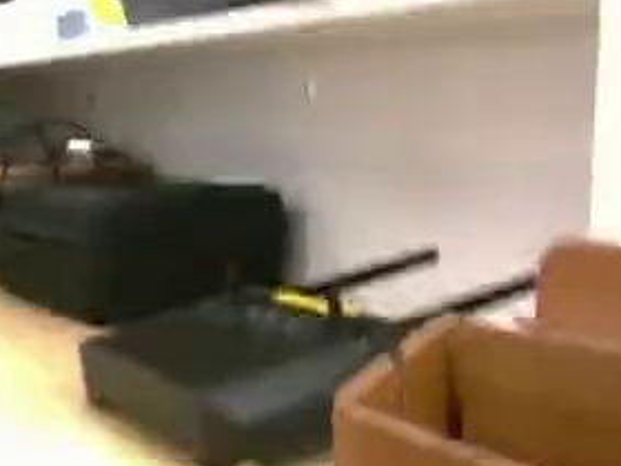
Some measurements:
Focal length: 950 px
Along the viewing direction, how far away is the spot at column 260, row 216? 78.4 centimetres
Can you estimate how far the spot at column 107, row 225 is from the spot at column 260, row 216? 14.0 centimetres
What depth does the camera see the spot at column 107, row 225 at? 69.7 centimetres
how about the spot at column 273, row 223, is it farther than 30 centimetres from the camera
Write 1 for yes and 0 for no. 1
